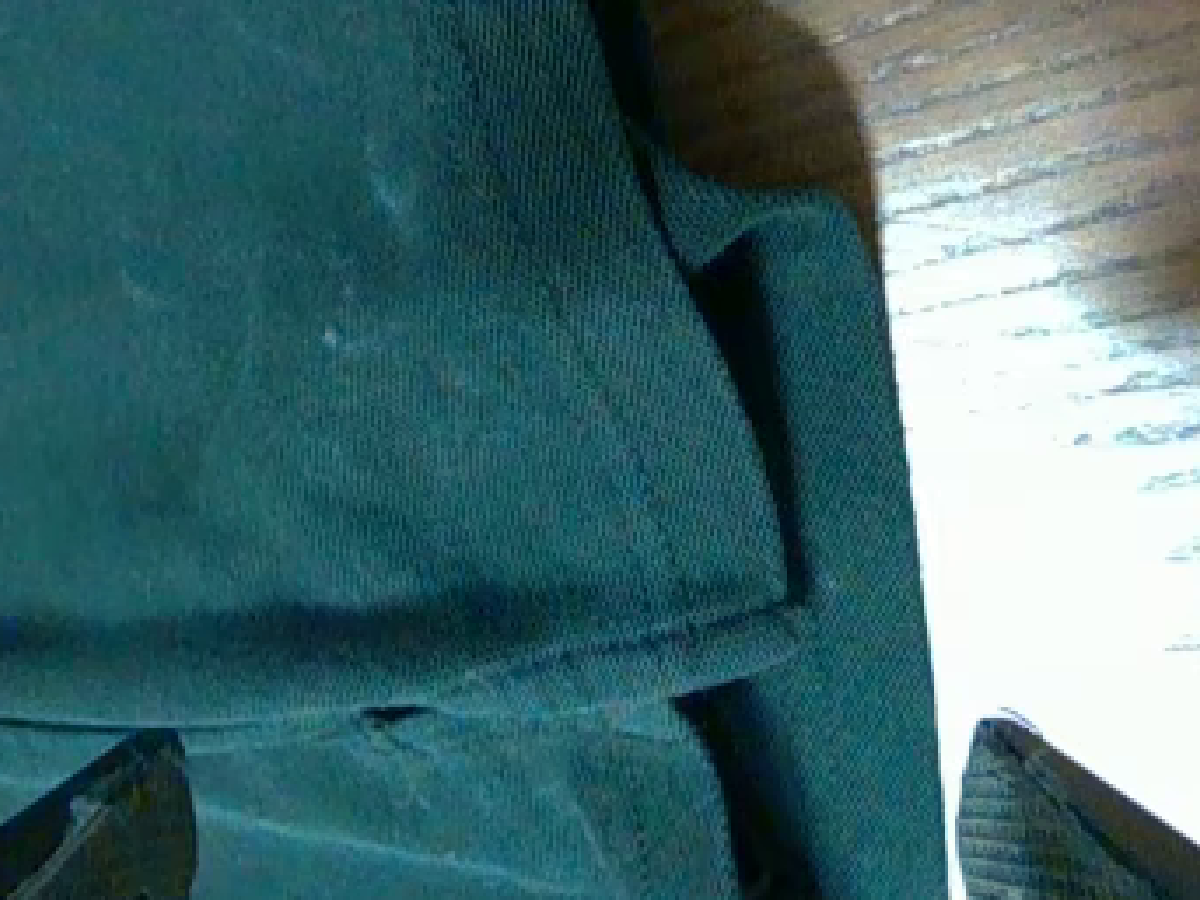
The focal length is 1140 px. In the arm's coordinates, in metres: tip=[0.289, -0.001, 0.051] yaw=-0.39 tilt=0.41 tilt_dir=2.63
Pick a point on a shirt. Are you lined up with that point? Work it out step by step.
Shirt: pixel (89, 334)
Going straight down, the gripper lands at: (743, 532)
Error right in the picture ≈ -0.116 m
Error up in the picture ≈ 0.008 m
Picture right, in the arm's axes = (cos(yaw), sin(yaw)) = (cos(-0.39), sin(-0.39)) = (0.925, -0.380)
Picture up, in the arm's axes = (-sin(yaw), cos(yaw)) = (0.380, 0.925)
Move = error right × picture right + error up × picture up = -0.116 × (0.925, -0.380) + 0.008 × (0.380, 0.925) = (-0.104, 0.051) m
Target = tip + move = (0.289, -0.001) + (-0.104, 0.051) = (0.185, 0.050) m
Length of the move = √((-0.104)² + 0.051²) = 0.116 m
Lined up (within 0.02 m)? 0.116 ≥ 0.02, so no
